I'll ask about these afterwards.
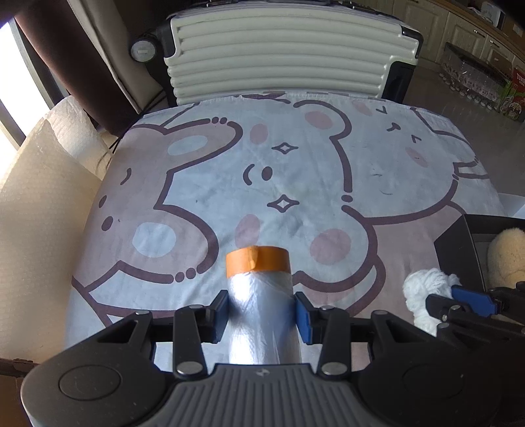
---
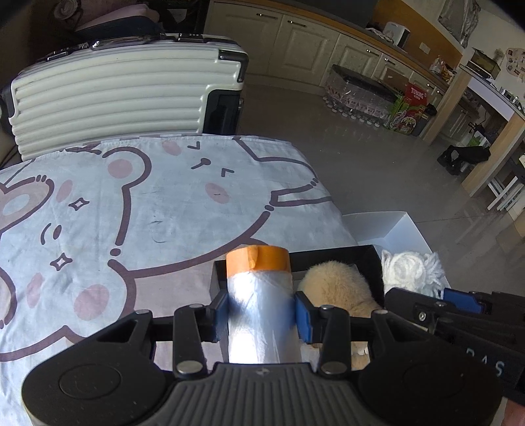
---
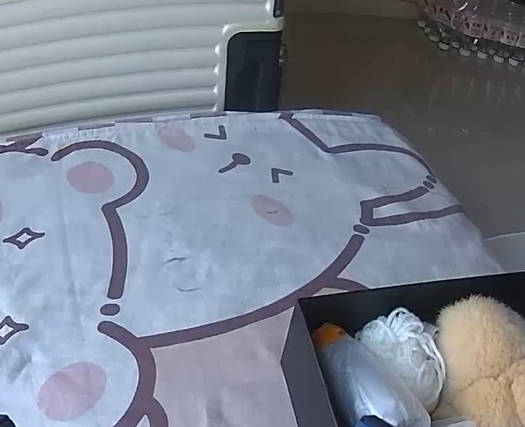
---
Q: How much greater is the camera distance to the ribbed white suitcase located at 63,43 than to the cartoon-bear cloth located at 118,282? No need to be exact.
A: 86 mm
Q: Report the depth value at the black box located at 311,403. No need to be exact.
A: 281 mm
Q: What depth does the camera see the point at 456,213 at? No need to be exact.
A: 499 mm
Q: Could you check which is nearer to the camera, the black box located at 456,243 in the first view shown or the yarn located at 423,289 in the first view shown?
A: the yarn
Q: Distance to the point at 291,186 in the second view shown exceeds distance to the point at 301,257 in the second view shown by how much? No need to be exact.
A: 159 mm
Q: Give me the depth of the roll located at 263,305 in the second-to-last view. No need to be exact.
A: 127 mm
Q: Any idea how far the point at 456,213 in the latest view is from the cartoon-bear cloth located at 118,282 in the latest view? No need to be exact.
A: 339 mm
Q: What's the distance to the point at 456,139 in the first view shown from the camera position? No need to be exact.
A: 360 mm
